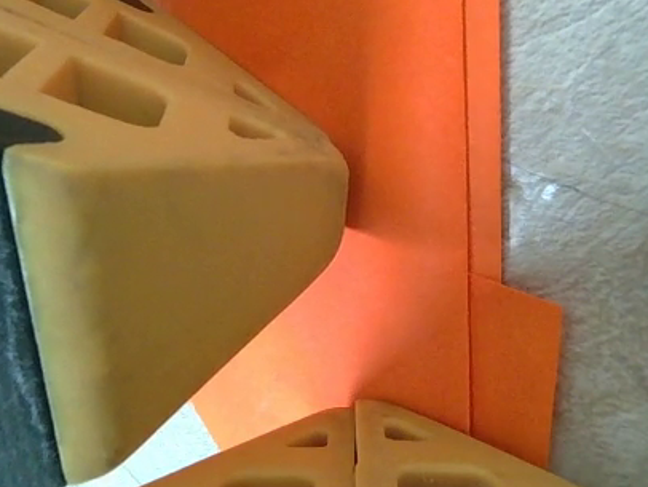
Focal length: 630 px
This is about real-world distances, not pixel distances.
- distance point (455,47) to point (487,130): 0.9 cm
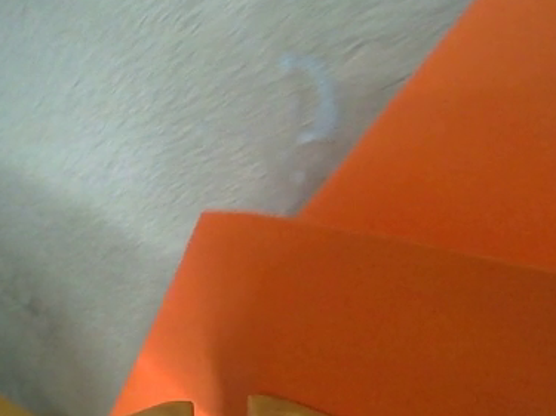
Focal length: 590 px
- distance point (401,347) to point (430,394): 0.6 cm
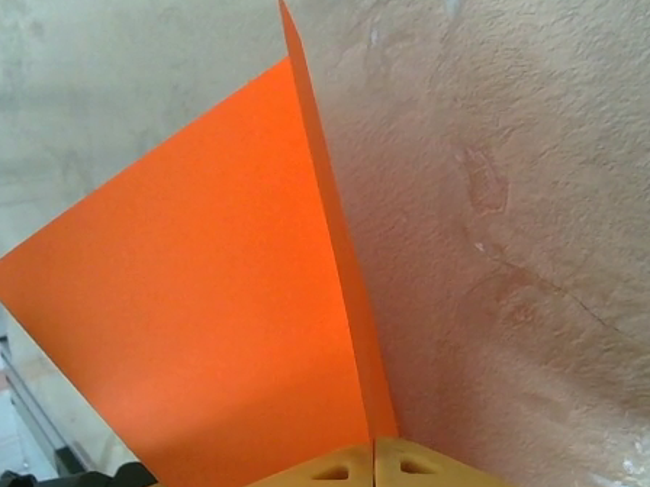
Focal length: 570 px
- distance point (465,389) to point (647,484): 4.0 cm
